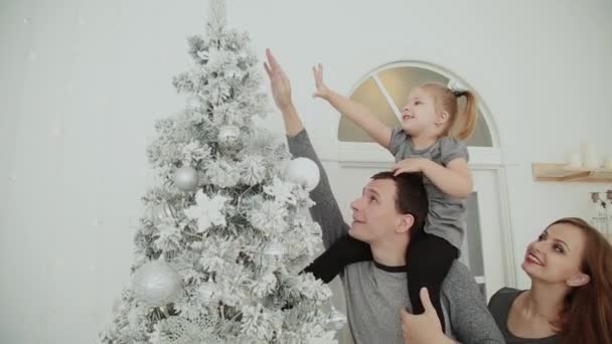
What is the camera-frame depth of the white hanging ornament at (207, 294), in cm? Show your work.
Edges: (207, 282), (207, 304)
Actual size across the line of sight ≈ 4.3 cm
Size in the image = 304 - 282 = 22 px
Focal length ≈ 410 px
Depth = focal length * actual size / size in the image = 410 * 4.3 / 22 = 80.1 cm
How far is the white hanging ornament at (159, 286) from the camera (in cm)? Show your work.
Edges: (131, 283), (181, 283)
Actual size across the line of sight ≈ 9.4 cm
Size in the image = 181 - 131 = 50 px
Depth = focal length * actual size / size in the image = 410 * 9.4 / 50 = 77.1 cm
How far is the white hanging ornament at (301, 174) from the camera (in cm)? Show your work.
Edges: (308, 158), (308, 191)
Actual size across the line of sight ≈ 7.8 cm
Size in the image = 191 - 158 = 33 px
Depth = focal length * actual size / size in the image = 410 * 7.8 / 33 = 96.9 cm
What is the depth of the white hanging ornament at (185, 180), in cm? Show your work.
Edges: (173, 178), (198, 178)
Actual size across the line of sight ≈ 5.3 cm
Size in the image = 198 - 173 = 25 px
Depth = focal length * actual size / size in the image = 410 * 5.3 / 25 = 86.9 cm
